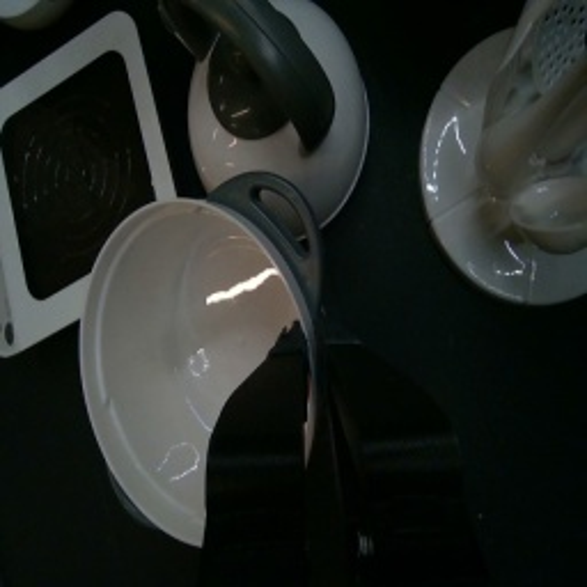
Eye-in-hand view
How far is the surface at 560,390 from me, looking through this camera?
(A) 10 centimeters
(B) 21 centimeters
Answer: B
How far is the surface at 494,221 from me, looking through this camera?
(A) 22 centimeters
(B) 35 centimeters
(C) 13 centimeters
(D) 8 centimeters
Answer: A
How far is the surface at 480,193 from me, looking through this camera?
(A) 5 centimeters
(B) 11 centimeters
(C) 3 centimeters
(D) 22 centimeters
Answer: D
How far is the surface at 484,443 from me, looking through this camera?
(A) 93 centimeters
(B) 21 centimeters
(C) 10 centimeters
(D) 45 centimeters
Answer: B
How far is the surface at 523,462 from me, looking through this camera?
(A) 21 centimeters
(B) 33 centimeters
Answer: A
